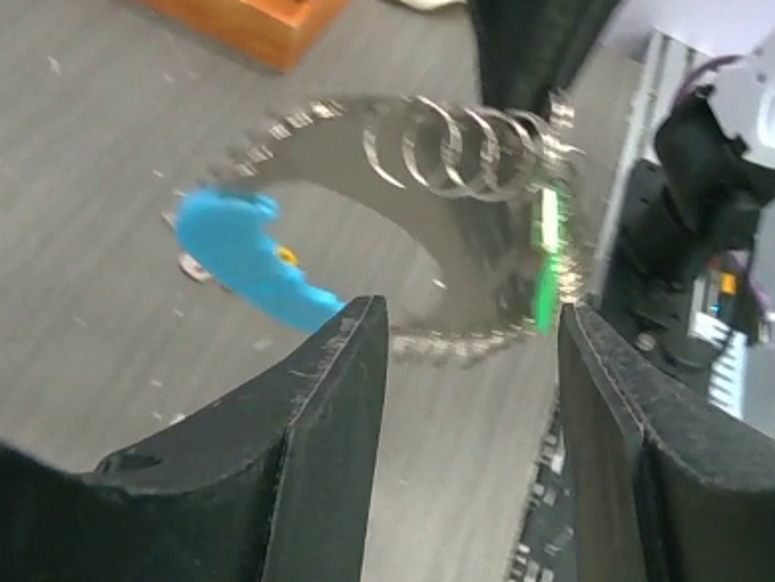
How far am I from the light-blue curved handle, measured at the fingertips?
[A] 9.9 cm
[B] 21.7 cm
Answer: A
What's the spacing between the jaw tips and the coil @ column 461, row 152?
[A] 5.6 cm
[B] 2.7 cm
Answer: A
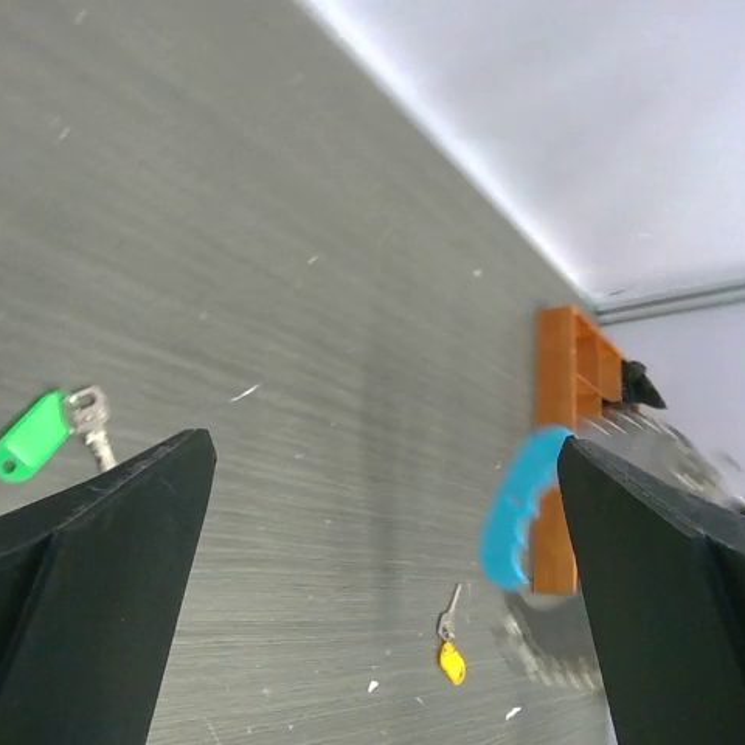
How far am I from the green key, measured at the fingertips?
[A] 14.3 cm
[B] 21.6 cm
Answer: B
